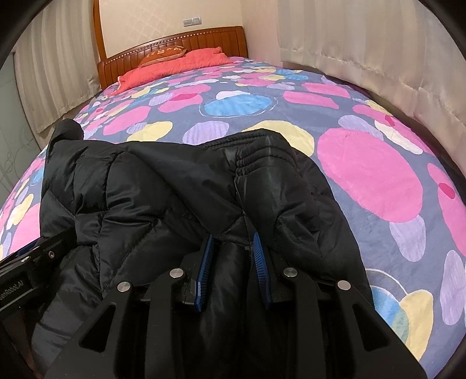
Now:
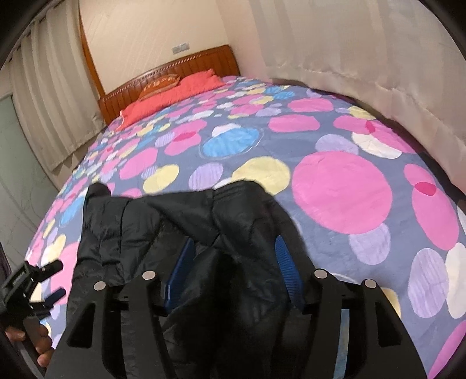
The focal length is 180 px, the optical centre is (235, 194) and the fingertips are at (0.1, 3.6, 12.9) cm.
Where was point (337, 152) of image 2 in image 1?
[362, 133]
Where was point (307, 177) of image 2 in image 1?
[334, 149]
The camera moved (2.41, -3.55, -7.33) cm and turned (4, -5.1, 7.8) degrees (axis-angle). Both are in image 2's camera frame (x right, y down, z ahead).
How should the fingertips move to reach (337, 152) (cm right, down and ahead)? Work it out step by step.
Same point in image 1: (362, 133)
Lens distortion: too large to triangulate
Depth: about 28.6 cm
Right of the camera: about 18.8 cm
Down from the camera: about -7.8 cm
Offset = (right, down, depth) - fingertips = (18.8, -7.8, 28.6) - (0.1, 3.6, 12.9) = (18.7, -11.4, 15.7) cm
Between the fingers? no
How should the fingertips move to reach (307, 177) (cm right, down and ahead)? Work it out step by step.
Same point in image 1: (334, 149)
Lens distortion: too large to triangulate
Depth: about 26.6 cm
Right of the camera: about 11.3 cm
Down from the camera: about -2.7 cm
Offset = (right, down, depth) - fingertips = (11.3, -2.7, 26.6) - (0.1, 3.6, 12.9) = (11.2, -6.3, 13.7) cm
Between the fingers? no
